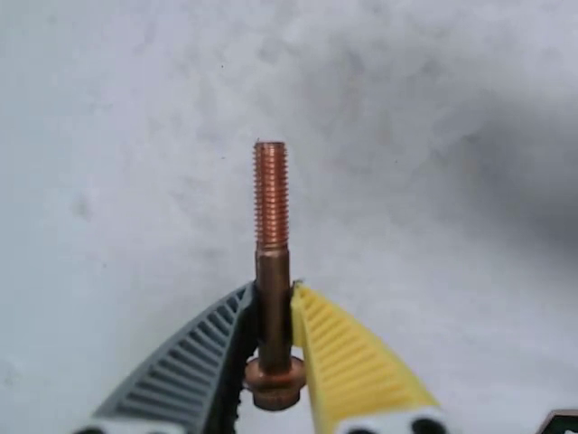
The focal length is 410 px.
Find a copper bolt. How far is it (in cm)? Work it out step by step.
Location: (274, 375)
Endpoints: (275, 142), (275, 410)
Apparent size = 410 - 142 = 268 px
True size: about 7.4 cm
Distance from the camera = focal length * true size / apparent size = 410 * 7.4 / 268 = 11.3 cm
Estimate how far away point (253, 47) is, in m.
0.213
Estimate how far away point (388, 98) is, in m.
0.202
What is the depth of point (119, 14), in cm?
22.8
